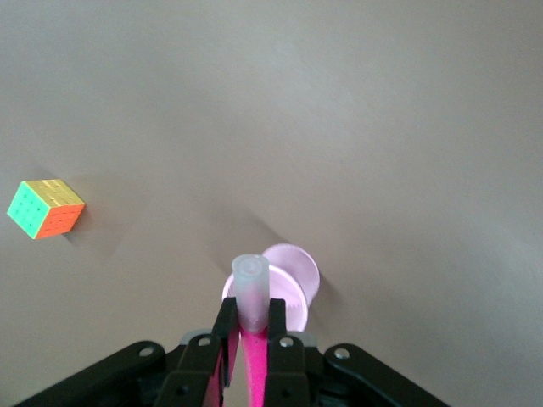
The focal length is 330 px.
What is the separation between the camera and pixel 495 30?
0.321m

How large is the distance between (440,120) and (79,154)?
48.8 centimetres

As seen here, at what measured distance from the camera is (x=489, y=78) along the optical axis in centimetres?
32.8

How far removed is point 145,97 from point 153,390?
41.8 centimetres

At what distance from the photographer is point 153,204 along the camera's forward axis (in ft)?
1.514

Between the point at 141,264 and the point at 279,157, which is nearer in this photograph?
the point at 279,157

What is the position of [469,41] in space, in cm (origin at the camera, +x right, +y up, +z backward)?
(19.8, 16.7, -32.9)

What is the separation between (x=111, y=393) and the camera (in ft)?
0.308

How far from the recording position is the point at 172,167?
44.6cm

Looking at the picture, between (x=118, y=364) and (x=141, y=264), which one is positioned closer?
(x=118, y=364)

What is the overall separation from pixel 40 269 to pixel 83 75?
12.71 inches

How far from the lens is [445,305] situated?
1.210 ft

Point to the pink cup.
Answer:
(297, 275)

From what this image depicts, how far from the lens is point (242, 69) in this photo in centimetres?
40.1

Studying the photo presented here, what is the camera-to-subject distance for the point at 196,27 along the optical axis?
1.346 ft

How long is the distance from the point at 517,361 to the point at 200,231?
1.309 ft

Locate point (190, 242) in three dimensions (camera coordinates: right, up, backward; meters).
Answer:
(-0.115, -0.049, -0.453)

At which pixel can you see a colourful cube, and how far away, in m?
(47, 208), 0.441 m

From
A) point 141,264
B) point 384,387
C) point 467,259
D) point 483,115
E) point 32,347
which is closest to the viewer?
point 384,387
